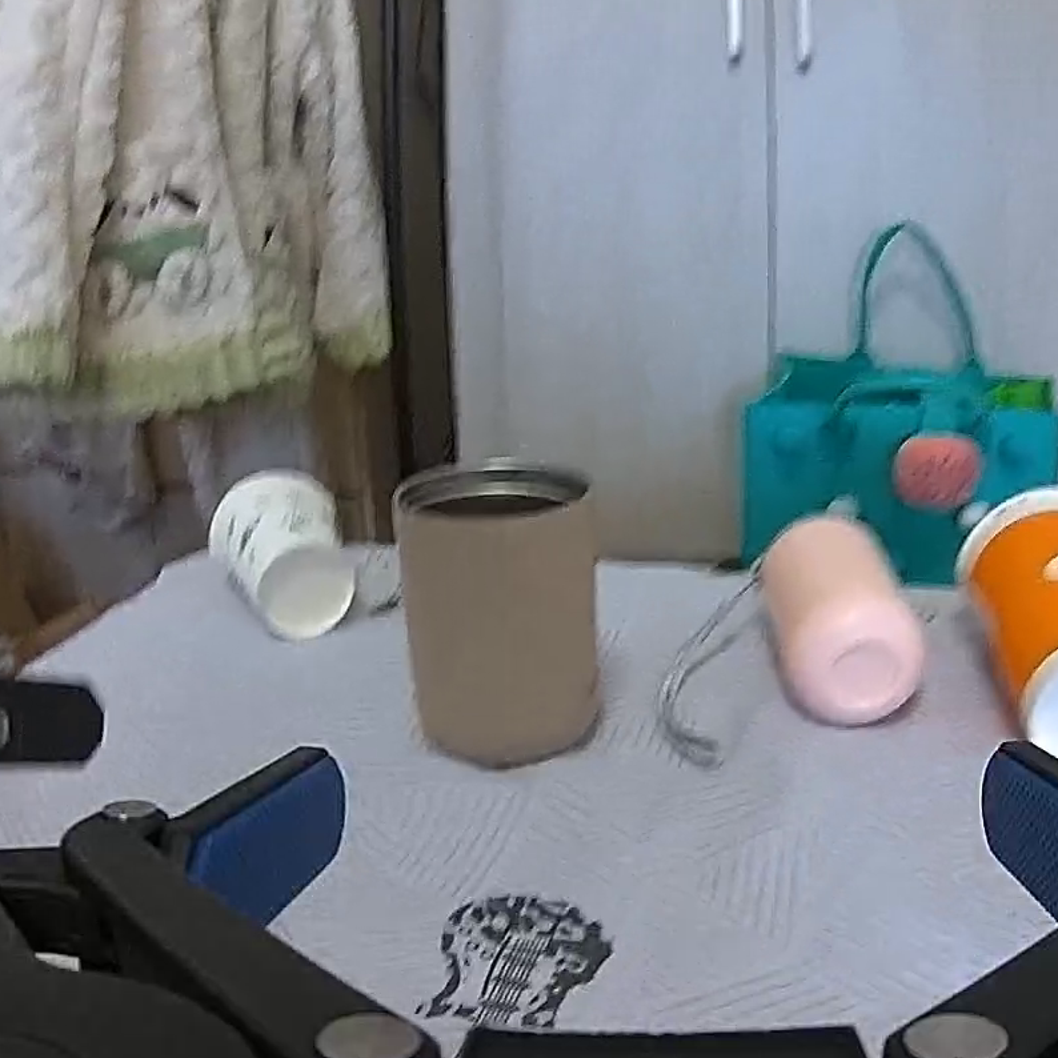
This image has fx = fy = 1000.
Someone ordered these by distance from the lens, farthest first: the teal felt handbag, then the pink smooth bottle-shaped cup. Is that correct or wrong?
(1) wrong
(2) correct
(2)
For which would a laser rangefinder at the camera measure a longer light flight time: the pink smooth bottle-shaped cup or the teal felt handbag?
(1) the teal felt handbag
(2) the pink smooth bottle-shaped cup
(1)
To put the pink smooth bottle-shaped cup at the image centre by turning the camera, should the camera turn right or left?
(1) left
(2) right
(2)
